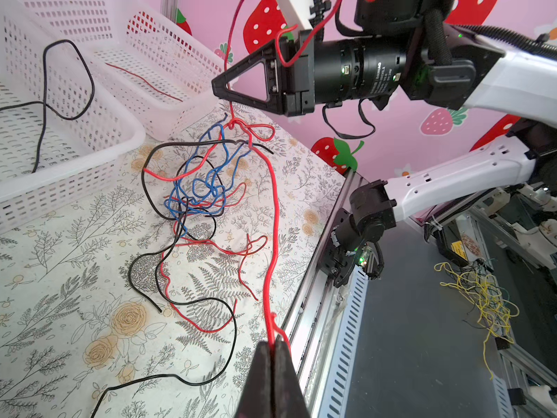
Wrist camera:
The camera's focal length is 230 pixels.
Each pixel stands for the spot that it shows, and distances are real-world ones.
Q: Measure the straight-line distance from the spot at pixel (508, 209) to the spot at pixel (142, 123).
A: 54.4 inches
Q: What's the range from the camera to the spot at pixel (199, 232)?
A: 15.5 inches
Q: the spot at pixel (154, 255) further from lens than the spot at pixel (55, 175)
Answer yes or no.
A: Yes
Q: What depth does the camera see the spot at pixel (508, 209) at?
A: 40.5 inches
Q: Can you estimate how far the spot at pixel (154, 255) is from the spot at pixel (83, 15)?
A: 20.7 inches
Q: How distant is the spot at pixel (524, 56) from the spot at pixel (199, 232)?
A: 17.8 inches
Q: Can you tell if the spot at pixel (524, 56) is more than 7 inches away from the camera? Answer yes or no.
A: Yes
